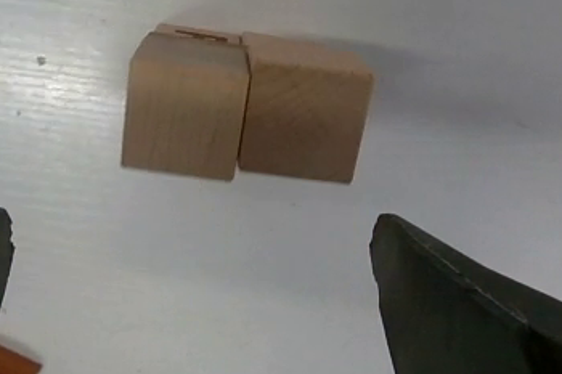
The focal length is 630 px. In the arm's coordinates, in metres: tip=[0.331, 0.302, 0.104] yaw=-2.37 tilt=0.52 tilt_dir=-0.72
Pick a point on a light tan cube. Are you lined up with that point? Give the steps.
Light tan cube: at (312, 89)
Where the gripper would land: (211, 113)
Offset right in the picture ≈ 0.029 m
Offset up in the picture ≈ 0.029 m
Picture right, in the arm's axes = (cos(yaw), sin(yaw)) = (cos(-2.37), sin(-2.37)) = (-0.717, -0.697)
Picture up, in the arm's axes = (-sin(yaw), cos(yaw)) = (0.697, -0.717)
Move = offset right × picture right + offset up × picture up = 0.029 × (-0.717, -0.697) + 0.029 × (0.697, -0.717) = (-0.001, -0.041) m
Target = tip + move = (0.331, 0.302) + (-0.001, -0.041) = (0.330, 0.261) m
Length of the move = √((-0.001)² + (-0.041)²) = 0.041 m
Lined up (within 0.02 m)? 0.041 ≥ 0.02, so no
